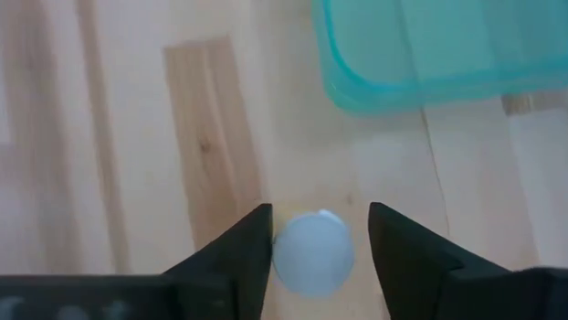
The distance from the camera to the surface at (154,90) is 6.4 in.
distance from the surface at (322,257) to the surface at (332,41) is roughly 4.8 in
From where the picture was taken, the surface at (226,226) is about 6.1 in away.
Checking the surface at (332,41) against the surface at (322,257), the one with less depth is the surface at (322,257).
Measured in 3D, the distance from the surface at (522,82) to the surface at (173,171) is 8.1 in.
